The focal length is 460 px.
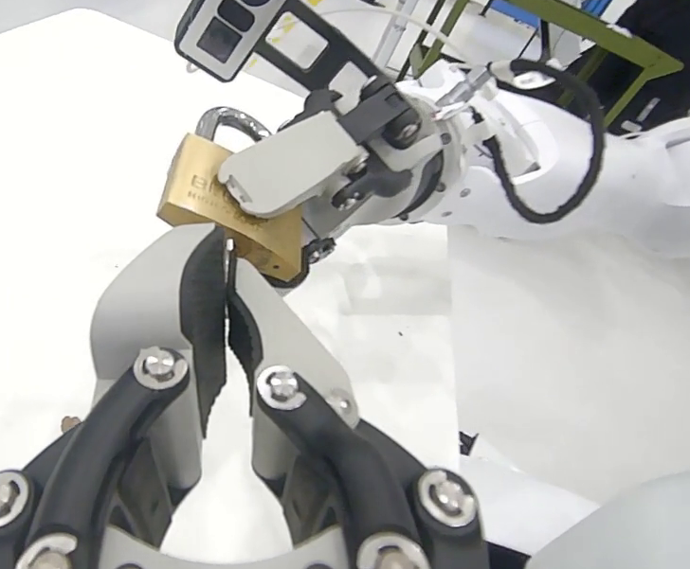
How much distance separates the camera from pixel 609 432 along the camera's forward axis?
5.155ft

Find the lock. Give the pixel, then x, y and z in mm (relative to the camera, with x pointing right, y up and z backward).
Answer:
(199, 196), at (-40, 24, -120)

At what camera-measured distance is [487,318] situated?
1698mm

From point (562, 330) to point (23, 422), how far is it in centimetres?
188.9

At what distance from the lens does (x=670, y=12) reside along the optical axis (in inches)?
61.45

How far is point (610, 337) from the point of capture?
196.1cm

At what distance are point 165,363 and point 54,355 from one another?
218 millimetres

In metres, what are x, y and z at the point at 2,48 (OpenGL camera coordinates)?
(-0.387, 0.274, -0.433)

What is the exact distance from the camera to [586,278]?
87.67 inches

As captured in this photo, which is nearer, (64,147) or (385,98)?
(385,98)

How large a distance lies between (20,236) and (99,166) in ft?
0.376

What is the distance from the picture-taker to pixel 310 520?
0.269 ft

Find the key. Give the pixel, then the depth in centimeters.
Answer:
(230, 251), 12.6 centimeters

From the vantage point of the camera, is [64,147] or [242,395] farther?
[64,147]

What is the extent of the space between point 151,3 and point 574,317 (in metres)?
2.673

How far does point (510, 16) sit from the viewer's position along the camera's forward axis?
5026 mm

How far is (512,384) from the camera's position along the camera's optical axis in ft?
4.966

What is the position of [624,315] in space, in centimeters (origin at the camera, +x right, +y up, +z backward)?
(114.4, -12.7, -213.5)

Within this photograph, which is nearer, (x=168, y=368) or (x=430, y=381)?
(x=168, y=368)
